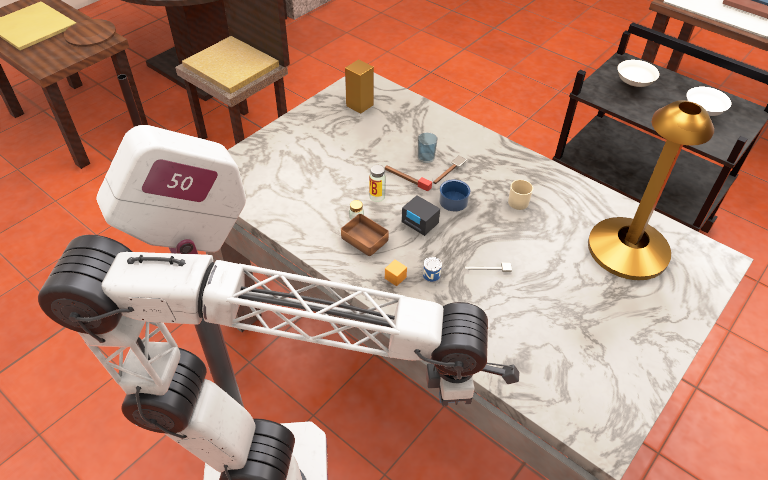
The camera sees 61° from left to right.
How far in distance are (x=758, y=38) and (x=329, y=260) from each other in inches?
101.07

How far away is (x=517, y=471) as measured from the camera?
2496mm

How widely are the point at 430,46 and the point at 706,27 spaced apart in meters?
1.804

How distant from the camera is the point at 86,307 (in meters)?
1.039

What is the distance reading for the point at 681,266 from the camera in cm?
208.6

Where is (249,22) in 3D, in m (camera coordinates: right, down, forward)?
(-0.713, -1.153, 3.456)

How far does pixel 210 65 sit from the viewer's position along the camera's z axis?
134.64 inches

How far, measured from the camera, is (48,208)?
341.4 cm

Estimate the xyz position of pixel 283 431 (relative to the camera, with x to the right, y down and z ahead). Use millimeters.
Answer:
(-239, 456, 1551)

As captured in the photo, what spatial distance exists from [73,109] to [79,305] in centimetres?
339.9

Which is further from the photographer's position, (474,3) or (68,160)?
(474,3)

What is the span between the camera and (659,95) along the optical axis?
2.910 metres

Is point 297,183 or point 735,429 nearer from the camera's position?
point 297,183

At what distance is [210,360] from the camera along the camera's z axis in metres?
1.505

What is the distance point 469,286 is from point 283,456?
79.0 cm

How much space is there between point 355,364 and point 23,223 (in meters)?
1.908

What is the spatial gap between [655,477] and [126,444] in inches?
80.52

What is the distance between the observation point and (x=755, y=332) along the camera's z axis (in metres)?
2.948

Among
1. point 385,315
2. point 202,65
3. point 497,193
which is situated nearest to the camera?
point 385,315

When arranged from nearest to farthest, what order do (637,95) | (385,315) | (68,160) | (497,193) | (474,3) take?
(385,315) → (497,193) → (637,95) → (68,160) → (474,3)

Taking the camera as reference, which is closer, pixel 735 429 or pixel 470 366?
pixel 470 366

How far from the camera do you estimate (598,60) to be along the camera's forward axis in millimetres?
4450

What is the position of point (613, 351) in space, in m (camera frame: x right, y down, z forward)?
(0.657, 0.319, 1.865)
